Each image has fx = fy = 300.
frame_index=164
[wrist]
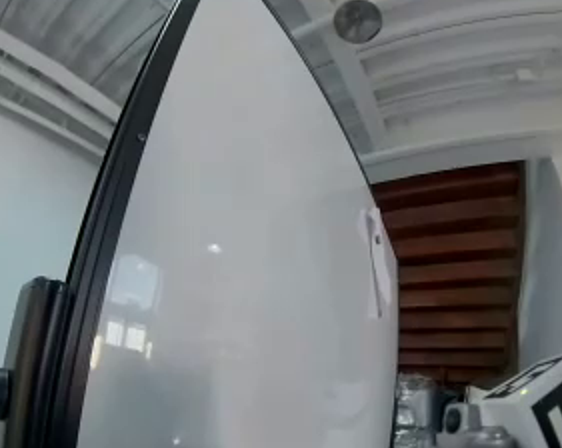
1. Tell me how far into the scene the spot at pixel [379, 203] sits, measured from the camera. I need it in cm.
241.0 cm
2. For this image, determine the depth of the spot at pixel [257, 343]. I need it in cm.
27.2 cm
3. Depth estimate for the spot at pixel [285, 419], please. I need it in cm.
29.5 cm
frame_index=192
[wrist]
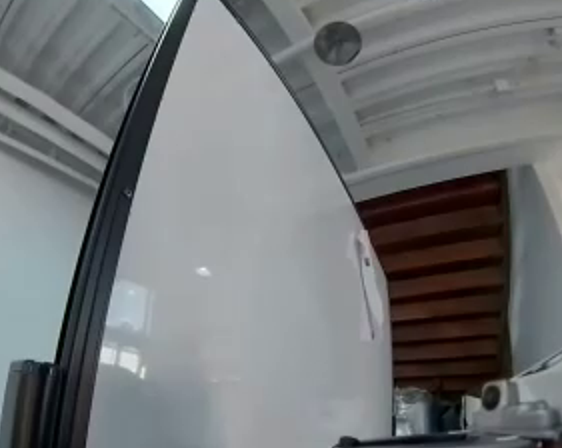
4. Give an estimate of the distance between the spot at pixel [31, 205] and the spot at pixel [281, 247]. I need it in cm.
182.0 cm
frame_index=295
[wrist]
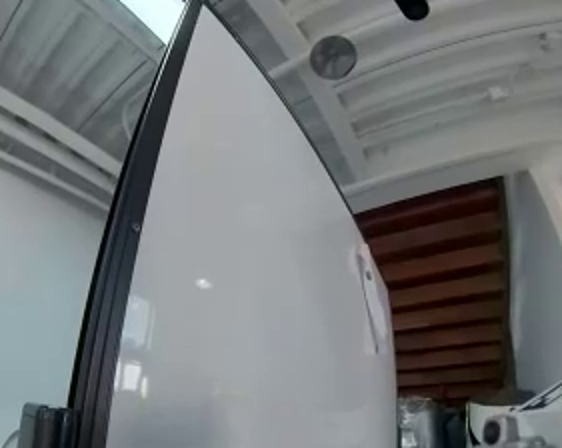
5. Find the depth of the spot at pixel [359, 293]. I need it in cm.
72.5 cm
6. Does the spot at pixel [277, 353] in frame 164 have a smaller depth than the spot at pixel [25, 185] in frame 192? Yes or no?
yes
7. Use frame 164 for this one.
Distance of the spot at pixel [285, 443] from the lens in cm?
28.7 cm
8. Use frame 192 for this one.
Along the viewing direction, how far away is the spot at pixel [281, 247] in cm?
38.1 cm
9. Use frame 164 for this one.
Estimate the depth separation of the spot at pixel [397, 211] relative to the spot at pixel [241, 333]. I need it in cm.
220.9 cm
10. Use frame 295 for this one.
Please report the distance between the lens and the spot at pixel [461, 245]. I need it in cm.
235.0 cm
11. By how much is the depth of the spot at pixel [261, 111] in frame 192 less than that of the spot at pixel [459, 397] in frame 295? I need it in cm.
207.5 cm
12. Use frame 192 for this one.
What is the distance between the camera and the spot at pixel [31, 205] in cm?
146.3 cm
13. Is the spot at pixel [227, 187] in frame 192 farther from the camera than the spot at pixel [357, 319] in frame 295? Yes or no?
no
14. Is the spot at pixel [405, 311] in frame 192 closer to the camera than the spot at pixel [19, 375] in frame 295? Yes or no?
no
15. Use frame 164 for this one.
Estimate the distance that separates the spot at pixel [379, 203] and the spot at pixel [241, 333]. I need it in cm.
230.8 cm
